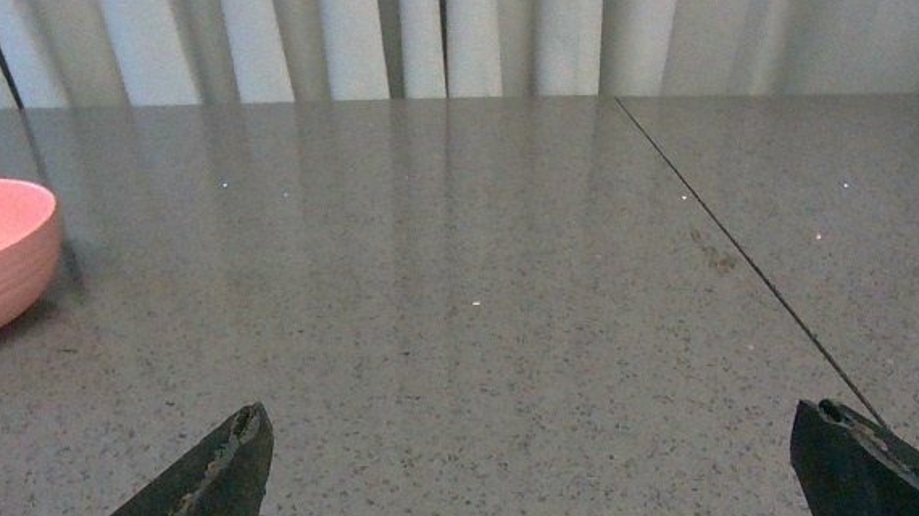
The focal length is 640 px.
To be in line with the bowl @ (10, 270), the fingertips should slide 8.9 inches left.
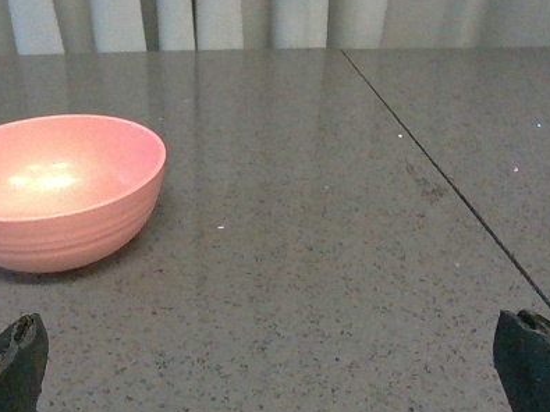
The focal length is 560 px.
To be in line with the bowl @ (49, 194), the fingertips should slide 4.7 inches left.
